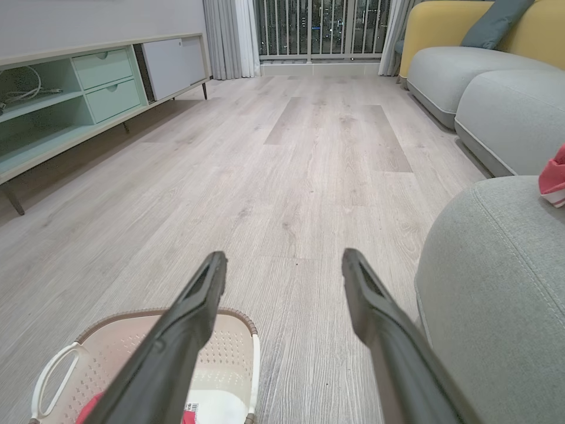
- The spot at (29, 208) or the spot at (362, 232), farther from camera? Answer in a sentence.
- The spot at (29, 208), it's more distant.
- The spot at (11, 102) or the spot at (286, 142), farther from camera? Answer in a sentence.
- The spot at (286, 142), it's more distant.
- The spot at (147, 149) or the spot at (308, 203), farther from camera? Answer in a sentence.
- The spot at (147, 149), it's more distant.
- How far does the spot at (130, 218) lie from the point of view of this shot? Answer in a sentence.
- It's about 1076mm away.
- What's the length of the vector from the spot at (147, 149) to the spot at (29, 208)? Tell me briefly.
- Just about 673mm.
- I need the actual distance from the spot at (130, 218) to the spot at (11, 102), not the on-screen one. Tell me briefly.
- Approximately 777mm.
